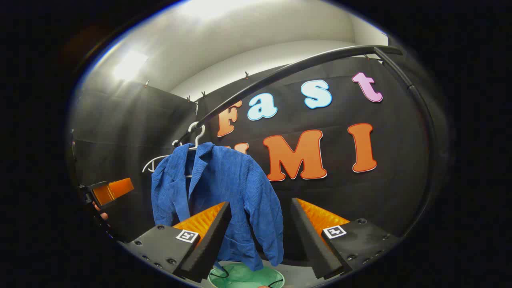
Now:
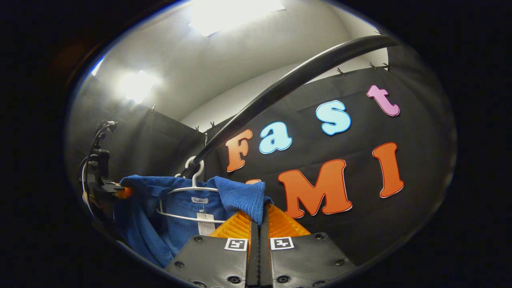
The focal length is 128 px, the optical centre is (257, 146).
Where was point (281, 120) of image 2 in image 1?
[268, 91]
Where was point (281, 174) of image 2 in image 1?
[266, 139]
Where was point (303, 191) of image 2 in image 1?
[284, 155]
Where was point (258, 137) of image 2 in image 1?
[247, 105]
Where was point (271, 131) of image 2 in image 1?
[259, 100]
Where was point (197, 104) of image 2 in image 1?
[187, 74]
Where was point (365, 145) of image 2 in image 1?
[342, 121]
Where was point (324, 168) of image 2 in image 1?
[303, 136]
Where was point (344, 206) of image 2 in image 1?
[320, 173]
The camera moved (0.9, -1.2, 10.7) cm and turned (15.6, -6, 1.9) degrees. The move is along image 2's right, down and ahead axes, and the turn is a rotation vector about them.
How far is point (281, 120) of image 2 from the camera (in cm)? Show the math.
Same point in image 1: (268, 91)
Lens distortion: too large to triangulate
Estimated depth ≈ 85.5 cm
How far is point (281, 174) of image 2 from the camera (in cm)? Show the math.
Same point in image 1: (266, 139)
Lens distortion: small
Corrected for the turn = (266, 139) rotated by (-15.6, 6, -1.9) degrees = (280, 174)
Shift in x = 280 − 281 = -1 px, too small to triangulate
Estimated depth ≈ 71.8 cm
